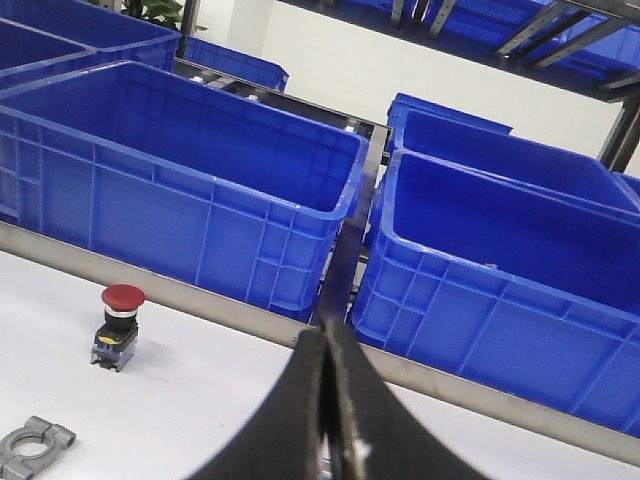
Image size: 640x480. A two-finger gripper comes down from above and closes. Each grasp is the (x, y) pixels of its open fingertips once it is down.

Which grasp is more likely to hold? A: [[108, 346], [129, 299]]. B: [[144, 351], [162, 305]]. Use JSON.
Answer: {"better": "A", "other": "slips"}

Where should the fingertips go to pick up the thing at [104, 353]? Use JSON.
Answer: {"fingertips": [[85, 319], [152, 325]]}

